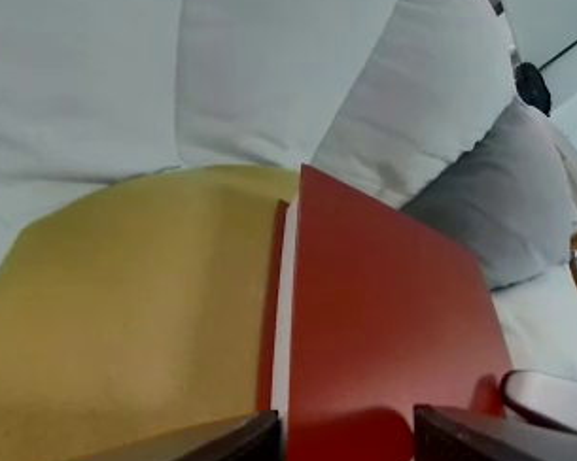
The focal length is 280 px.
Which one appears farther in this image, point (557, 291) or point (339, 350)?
point (557, 291)

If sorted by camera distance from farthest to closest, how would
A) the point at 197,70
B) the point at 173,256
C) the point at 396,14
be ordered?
the point at 396,14, the point at 197,70, the point at 173,256

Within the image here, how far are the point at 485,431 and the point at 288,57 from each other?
262 millimetres

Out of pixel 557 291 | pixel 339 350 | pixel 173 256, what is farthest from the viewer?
pixel 557 291

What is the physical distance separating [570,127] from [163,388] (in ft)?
9.984

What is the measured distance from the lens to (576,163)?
1.146 feet

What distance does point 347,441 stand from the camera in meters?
0.081

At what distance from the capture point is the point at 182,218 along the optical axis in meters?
0.161

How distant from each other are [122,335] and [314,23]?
0.835 ft

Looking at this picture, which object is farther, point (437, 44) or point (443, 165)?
point (443, 165)

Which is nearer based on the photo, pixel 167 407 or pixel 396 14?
pixel 167 407

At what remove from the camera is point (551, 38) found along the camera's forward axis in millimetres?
978

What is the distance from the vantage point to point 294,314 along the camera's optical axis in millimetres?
100

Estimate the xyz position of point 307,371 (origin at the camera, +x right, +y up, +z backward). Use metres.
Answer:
(0.005, -0.049, -0.091)

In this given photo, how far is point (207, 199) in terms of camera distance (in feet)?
0.588

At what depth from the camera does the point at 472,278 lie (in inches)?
5.49

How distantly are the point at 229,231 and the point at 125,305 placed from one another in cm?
7.1

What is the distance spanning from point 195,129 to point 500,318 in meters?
0.367

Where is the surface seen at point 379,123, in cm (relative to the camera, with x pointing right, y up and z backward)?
(8.9, 11.1, -27.5)

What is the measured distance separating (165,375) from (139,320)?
2.6 centimetres

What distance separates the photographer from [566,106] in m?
1.264

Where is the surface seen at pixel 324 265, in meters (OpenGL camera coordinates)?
(0.014, -0.014, -0.113)

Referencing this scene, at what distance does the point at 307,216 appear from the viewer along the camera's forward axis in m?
0.123
